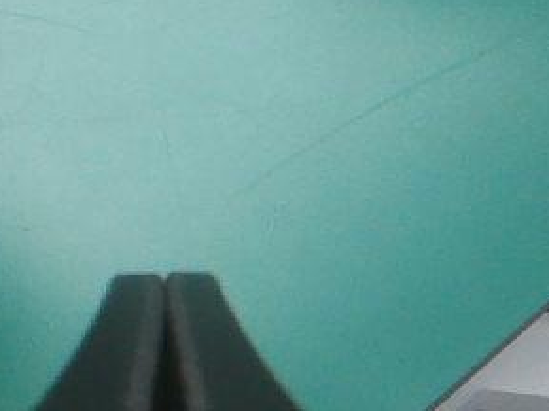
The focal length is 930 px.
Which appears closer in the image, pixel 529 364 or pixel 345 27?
pixel 345 27

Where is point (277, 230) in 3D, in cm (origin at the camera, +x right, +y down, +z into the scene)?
(0.1, 0.8, 32.3)

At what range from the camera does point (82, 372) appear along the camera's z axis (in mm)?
92

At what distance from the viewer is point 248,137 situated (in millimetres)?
320

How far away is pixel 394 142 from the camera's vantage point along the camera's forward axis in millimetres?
339

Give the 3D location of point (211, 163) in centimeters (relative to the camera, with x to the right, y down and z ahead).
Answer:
(-2.1, -1.4, 31.5)

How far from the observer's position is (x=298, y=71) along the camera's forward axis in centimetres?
32.7

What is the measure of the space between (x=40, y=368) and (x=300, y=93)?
0.13 meters

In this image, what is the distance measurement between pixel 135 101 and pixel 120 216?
0.04 m

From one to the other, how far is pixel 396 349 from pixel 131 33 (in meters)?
0.14

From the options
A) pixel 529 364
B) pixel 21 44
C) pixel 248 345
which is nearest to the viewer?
pixel 248 345

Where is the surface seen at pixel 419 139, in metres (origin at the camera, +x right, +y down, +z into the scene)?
(0.051, -0.024, 0.343)

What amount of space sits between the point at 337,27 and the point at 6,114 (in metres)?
0.12

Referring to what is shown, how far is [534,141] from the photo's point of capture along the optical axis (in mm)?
359

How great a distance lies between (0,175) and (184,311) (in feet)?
0.66

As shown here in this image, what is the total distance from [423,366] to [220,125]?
10.9 cm

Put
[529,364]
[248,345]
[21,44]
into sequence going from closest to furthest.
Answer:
[248,345] < [21,44] < [529,364]

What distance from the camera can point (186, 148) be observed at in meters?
0.31

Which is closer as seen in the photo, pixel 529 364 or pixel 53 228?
pixel 53 228

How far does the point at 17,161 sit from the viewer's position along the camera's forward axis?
0.29m

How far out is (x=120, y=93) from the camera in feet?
1.00

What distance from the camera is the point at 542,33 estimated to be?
0.36m
